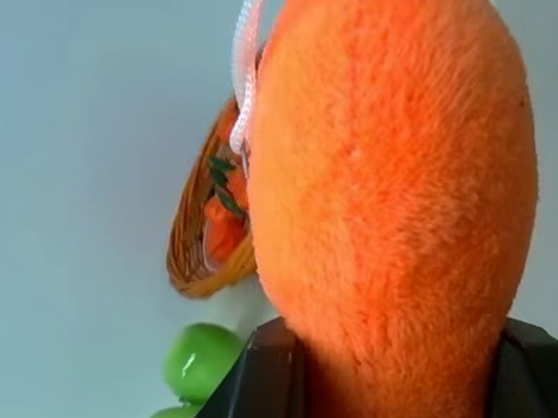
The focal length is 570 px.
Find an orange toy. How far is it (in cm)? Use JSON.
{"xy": [393, 173], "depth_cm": 7.2}
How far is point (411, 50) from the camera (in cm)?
7.2
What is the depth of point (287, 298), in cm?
8.2
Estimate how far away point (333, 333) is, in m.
0.079
